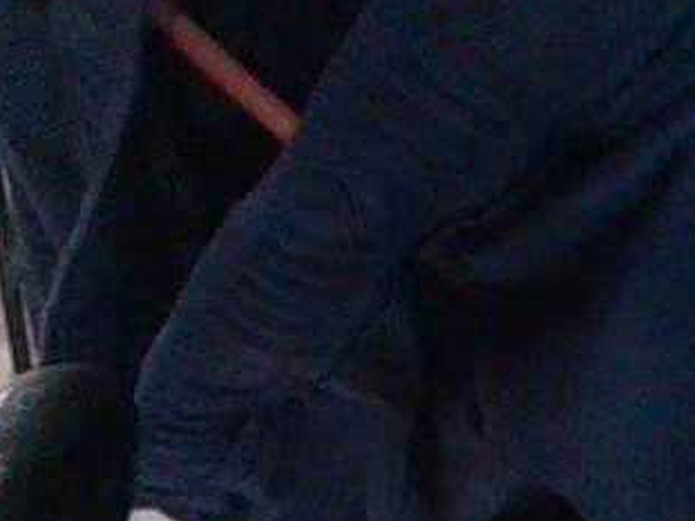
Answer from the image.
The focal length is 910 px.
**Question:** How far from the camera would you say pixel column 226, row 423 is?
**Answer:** 14.3 cm

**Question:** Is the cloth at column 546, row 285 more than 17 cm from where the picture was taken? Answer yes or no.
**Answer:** no

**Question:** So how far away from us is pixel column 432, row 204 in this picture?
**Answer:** 11.7 cm

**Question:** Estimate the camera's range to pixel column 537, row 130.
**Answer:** 10.8 cm

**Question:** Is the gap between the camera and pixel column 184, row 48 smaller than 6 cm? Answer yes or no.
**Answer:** no

